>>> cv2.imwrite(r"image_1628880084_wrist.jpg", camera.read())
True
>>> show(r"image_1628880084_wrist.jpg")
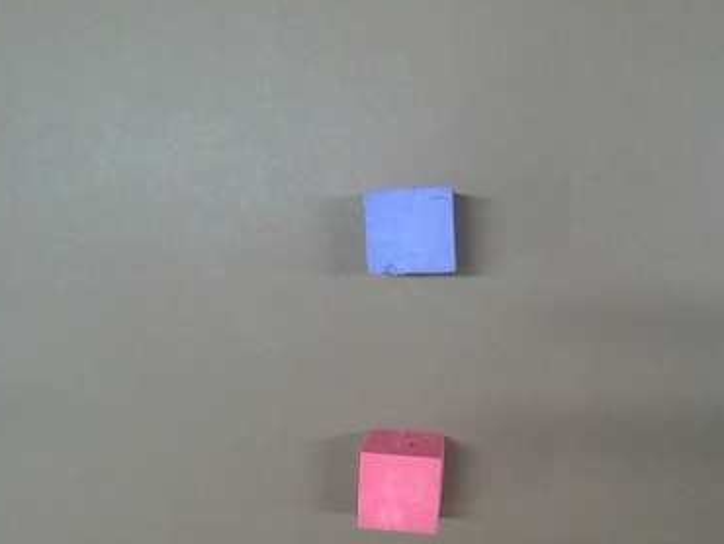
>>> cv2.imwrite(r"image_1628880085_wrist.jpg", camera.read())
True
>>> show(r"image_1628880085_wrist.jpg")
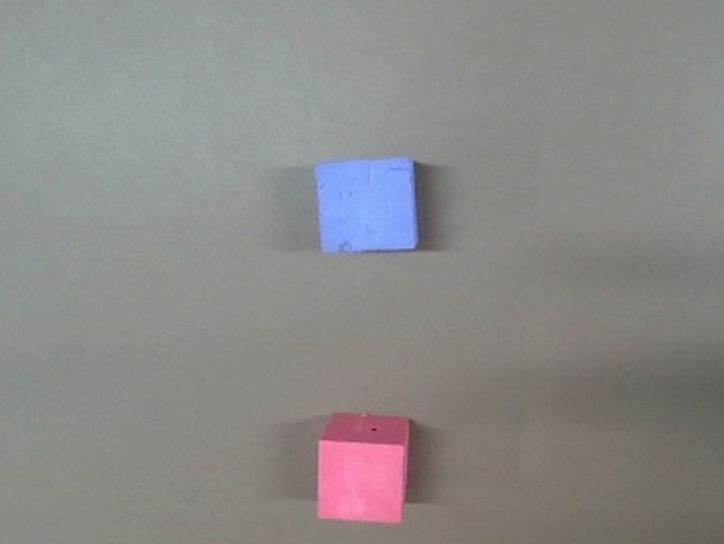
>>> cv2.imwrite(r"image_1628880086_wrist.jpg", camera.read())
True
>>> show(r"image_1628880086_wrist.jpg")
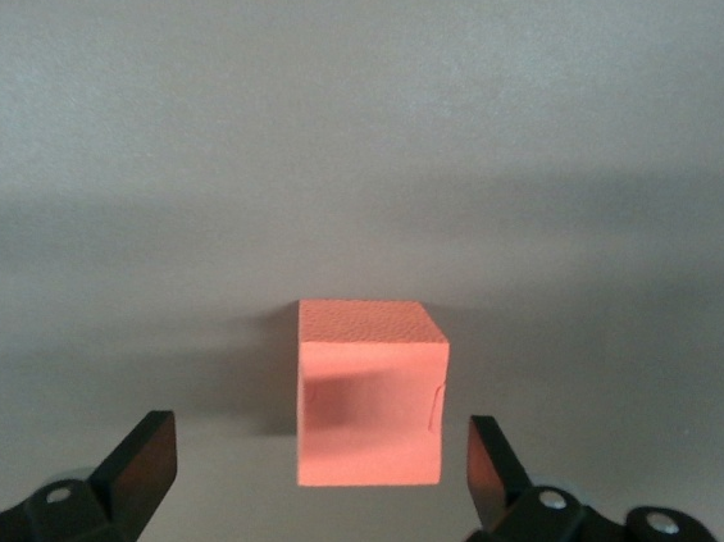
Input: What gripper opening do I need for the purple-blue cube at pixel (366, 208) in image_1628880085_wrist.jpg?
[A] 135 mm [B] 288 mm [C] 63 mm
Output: C
